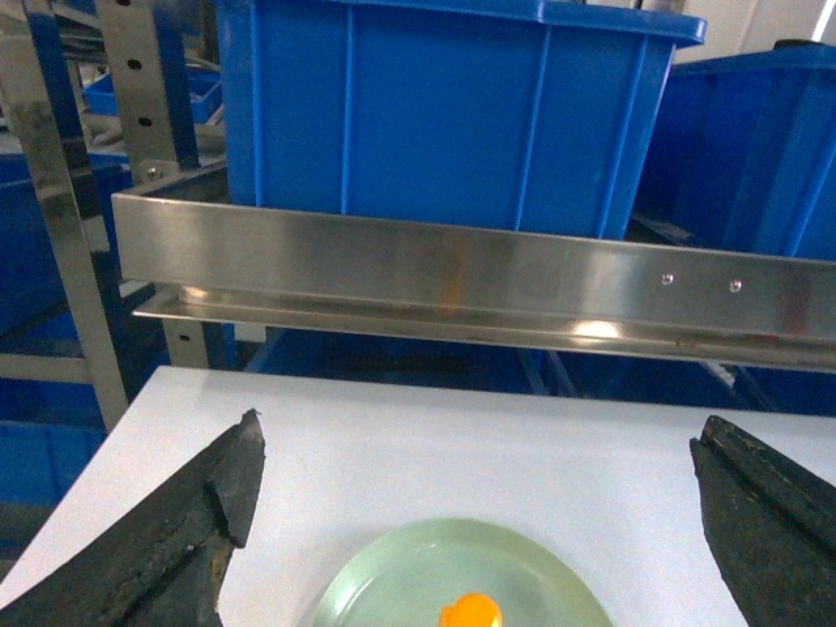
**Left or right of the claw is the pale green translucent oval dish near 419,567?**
With respect to the fingers, the pale green translucent oval dish near 419,567 is located on the left.

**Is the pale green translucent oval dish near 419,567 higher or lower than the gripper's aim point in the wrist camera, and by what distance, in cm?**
The up/down move of the end effector in its own frame that lines it up with the pale green translucent oval dish near 419,567 is 24.3cm down.

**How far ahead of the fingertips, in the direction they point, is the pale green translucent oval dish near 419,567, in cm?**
Along the gripper's pointing direction, the pale green translucent oval dish near 419,567 lies ahead of the fingertips by 14.4cm.

